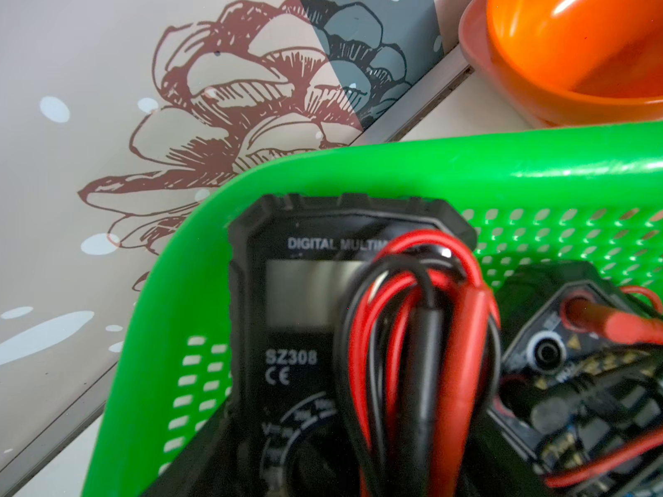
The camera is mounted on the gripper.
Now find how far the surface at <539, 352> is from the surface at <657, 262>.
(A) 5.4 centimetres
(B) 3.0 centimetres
(A) 5.4 centimetres
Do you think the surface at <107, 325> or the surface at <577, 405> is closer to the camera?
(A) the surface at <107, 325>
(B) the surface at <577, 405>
(B) the surface at <577, 405>
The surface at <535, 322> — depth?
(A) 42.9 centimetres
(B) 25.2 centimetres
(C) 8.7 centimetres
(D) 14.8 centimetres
(C) 8.7 centimetres
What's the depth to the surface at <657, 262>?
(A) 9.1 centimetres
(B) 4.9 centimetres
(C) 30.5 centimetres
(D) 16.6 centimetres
(A) 9.1 centimetres
